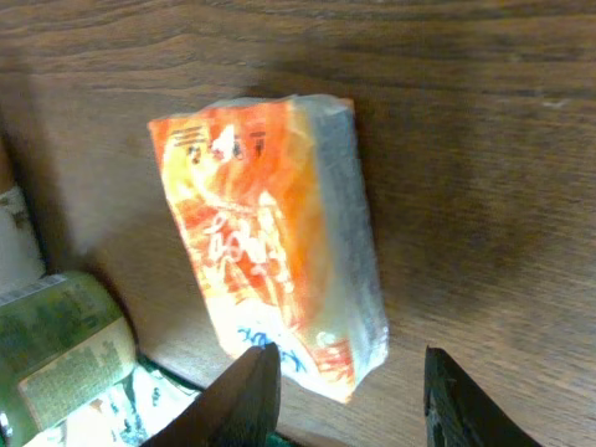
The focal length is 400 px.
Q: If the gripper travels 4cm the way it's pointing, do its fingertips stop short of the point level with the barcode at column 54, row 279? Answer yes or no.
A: Yes.
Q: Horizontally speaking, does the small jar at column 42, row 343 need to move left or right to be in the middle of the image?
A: Right.
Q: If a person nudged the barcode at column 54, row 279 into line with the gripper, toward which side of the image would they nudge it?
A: Right.
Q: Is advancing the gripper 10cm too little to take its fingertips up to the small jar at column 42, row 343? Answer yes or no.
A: No.
